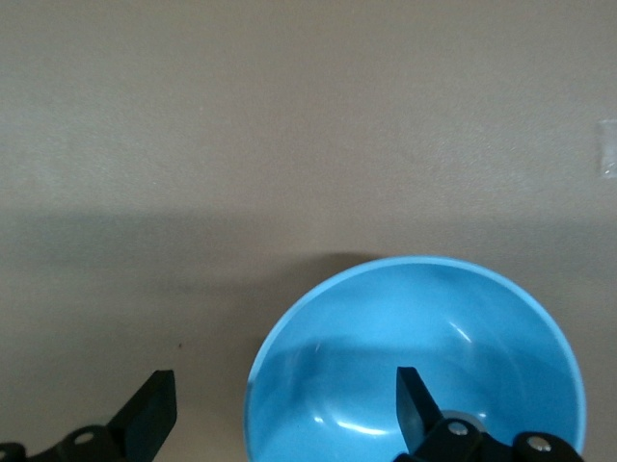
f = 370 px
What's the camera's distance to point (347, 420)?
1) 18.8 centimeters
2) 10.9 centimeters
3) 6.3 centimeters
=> 1
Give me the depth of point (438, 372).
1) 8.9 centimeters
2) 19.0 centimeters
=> 2
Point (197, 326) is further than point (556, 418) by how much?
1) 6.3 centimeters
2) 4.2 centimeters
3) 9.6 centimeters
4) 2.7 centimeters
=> 2
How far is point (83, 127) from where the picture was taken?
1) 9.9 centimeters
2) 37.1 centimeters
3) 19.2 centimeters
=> 3
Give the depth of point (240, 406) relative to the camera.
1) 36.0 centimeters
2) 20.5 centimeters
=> 2
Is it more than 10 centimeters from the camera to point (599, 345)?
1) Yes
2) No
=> 1
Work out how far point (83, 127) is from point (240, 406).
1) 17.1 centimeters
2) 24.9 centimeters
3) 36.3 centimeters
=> 1
